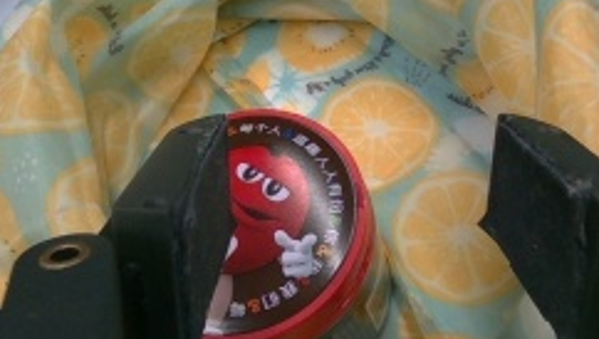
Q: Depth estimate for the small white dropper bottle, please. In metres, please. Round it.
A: I'd need a view that shows the small white dropper bottle, and this one doesn't.
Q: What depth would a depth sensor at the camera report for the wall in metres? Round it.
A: This photo doesn't show any wall.
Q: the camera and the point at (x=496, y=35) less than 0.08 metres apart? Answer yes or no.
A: No
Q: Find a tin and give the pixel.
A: (x=295, y=241)
